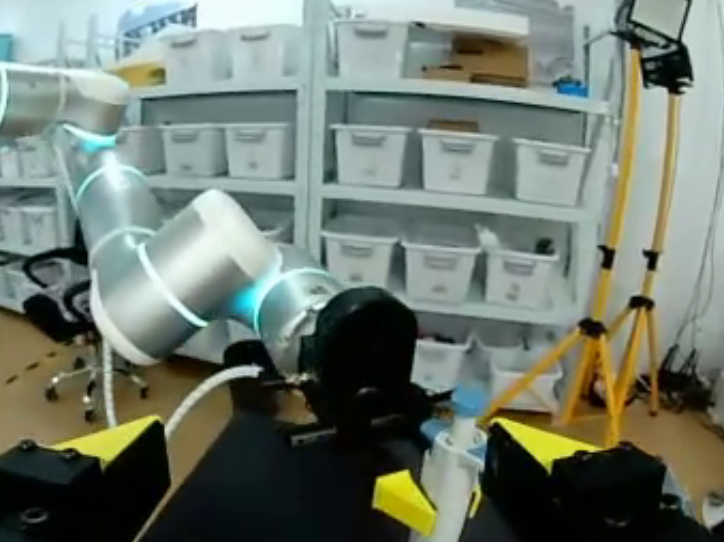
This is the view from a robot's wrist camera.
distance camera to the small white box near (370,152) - 164 centimetres
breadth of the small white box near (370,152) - 25 centimetres
